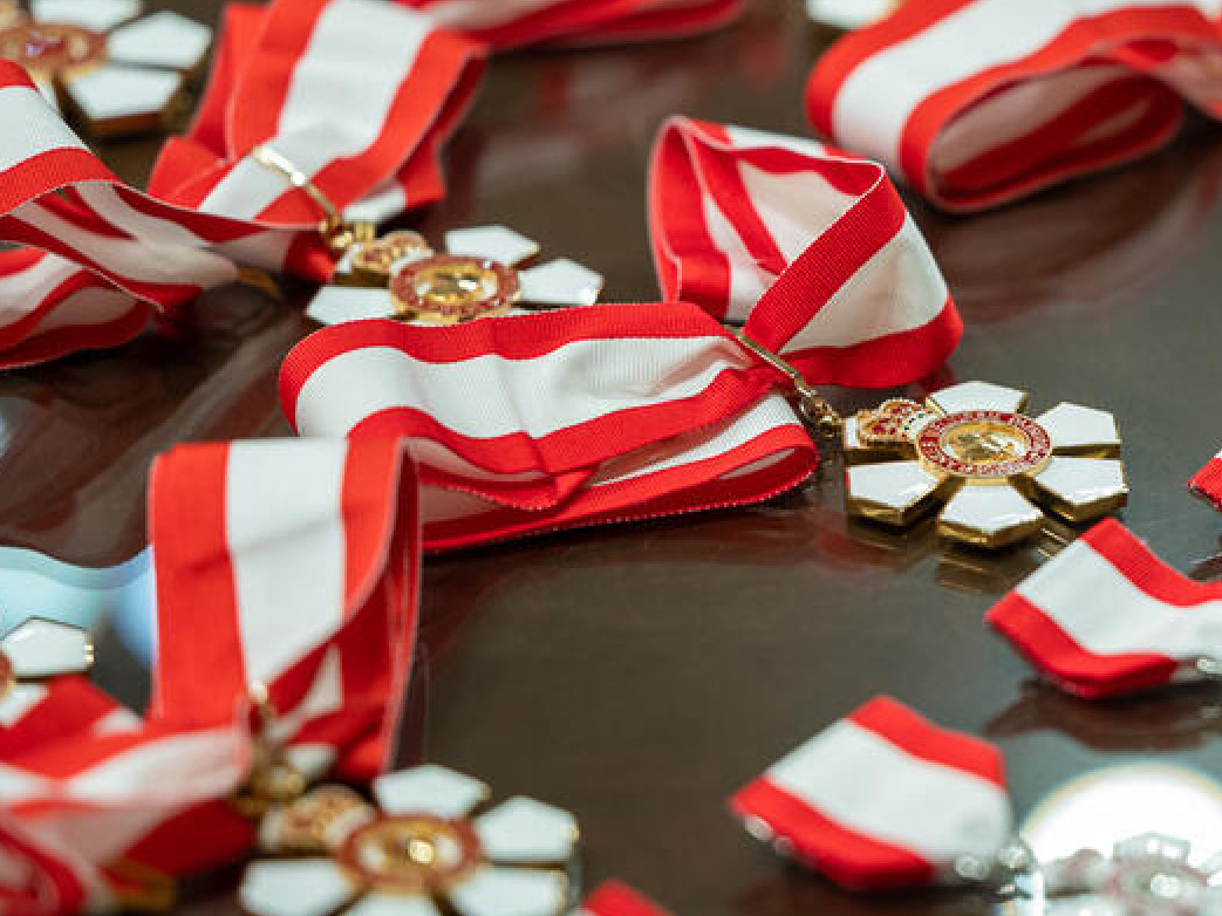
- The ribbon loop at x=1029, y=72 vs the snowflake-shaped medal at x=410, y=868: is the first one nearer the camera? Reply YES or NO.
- NO
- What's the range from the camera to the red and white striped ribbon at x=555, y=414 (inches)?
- approximately 26.1 in
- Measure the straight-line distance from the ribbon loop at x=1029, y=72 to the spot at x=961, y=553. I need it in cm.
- approximately 13.0 cm
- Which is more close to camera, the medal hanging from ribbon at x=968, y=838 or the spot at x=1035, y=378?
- the medal hanging from ribbon at x=968, y=838
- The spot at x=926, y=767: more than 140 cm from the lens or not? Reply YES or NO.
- NO
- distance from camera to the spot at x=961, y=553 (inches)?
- approximately 25.6 in
